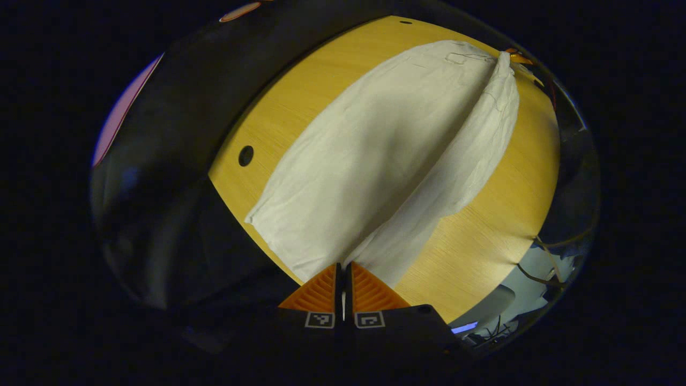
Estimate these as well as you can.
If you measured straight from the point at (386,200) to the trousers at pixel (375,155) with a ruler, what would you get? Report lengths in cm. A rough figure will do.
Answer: About 6 cm
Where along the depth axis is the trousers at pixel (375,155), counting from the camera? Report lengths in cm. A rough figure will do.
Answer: About 20 cm
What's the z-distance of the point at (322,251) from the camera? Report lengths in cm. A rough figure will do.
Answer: About 22 cm
